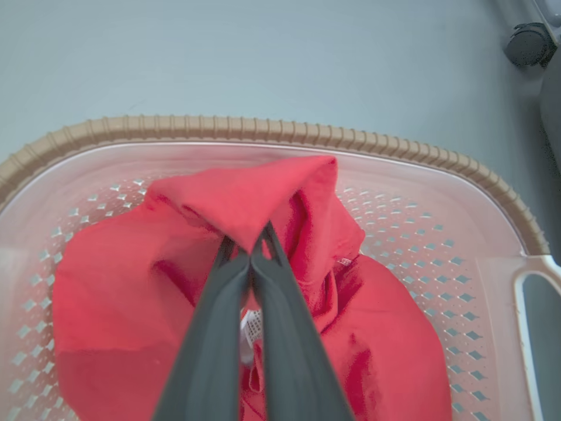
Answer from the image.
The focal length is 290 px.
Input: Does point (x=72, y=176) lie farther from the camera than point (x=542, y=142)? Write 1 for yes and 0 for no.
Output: 0
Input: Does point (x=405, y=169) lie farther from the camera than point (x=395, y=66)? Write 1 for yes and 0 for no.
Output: 0
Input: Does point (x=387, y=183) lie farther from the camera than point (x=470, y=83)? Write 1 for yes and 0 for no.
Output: 0
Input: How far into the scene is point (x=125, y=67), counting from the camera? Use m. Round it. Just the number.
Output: 0.29
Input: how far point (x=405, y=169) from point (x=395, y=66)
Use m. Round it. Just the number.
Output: 0.33
